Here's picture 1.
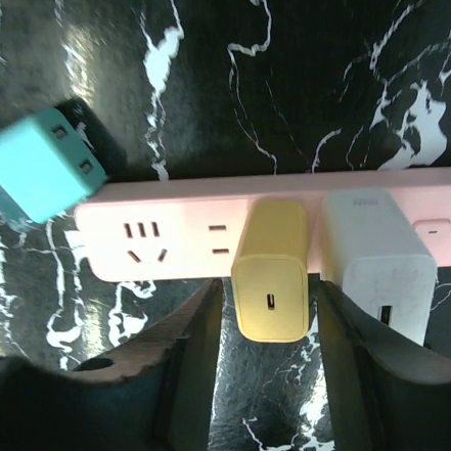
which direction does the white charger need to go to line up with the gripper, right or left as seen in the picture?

left

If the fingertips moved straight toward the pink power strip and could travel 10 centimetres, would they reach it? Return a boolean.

true

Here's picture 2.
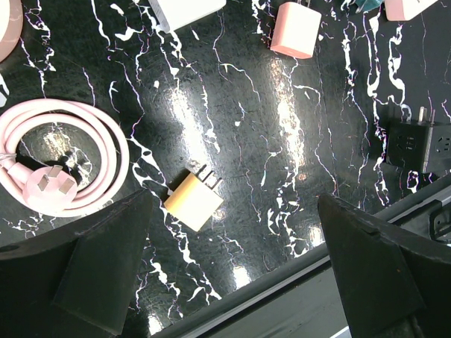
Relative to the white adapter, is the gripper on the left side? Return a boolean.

false

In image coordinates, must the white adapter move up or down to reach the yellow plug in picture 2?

down

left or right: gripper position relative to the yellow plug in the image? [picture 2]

right

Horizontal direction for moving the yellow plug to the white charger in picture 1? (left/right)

right

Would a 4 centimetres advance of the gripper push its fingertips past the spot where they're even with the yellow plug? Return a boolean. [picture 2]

false

